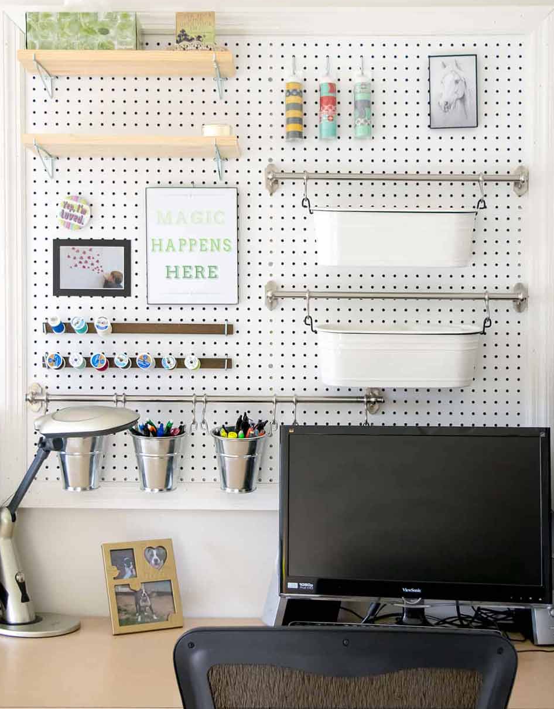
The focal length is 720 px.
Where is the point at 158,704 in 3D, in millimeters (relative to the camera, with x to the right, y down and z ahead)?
(-207, 612, 1267)

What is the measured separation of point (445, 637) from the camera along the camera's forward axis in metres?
0.89

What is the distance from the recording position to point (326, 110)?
5.38 feet

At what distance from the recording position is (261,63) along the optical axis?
66.2 inches

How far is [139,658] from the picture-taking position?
146cm

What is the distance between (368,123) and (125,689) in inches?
50.1

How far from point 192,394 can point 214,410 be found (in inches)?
2.4

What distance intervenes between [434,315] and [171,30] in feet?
2.92

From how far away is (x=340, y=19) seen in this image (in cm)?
167

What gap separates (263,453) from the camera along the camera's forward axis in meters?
1.68

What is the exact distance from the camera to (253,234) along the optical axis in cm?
170

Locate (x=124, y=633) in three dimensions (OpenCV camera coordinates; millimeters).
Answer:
(-334, 611, 1586)

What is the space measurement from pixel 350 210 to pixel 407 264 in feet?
0.60

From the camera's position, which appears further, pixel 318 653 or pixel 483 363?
pixel 483 363

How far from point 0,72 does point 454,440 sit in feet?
4.35

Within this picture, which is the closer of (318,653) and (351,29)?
(318,653)

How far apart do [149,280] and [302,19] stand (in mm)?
693

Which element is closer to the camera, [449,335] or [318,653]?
[318,653]

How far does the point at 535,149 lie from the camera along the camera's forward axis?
167cm

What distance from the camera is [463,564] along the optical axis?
1486 millimetres

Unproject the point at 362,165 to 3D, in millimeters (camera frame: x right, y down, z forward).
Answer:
(199, -438, 1684)
